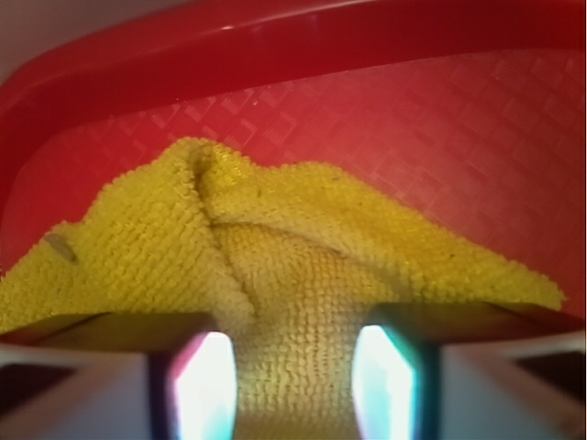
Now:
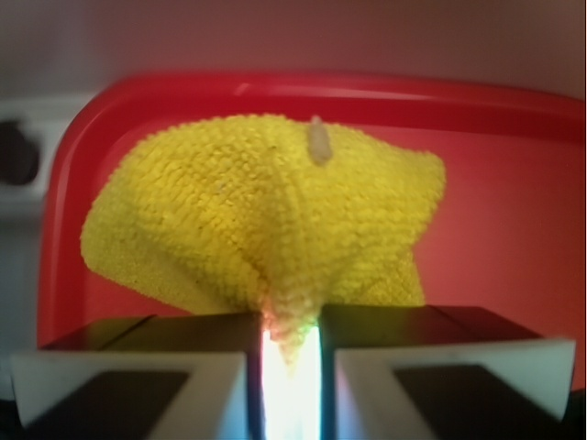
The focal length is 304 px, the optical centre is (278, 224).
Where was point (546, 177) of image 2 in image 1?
out of view
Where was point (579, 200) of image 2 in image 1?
out of view
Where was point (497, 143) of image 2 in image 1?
[562, 67]
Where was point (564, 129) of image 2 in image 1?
out of view
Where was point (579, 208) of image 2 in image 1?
out of view
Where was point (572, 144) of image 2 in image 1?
out of view
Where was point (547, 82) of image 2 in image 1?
out of view
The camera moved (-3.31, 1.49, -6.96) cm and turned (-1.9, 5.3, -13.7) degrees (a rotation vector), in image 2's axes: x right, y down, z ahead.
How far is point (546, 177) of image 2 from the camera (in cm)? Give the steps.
In image 1: out of view, so can't triangulate
Depth: about 14.4 cm
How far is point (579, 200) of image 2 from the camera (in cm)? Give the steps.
In image 1: out of view, so can't triangulate
Depth: about 14.2 cm
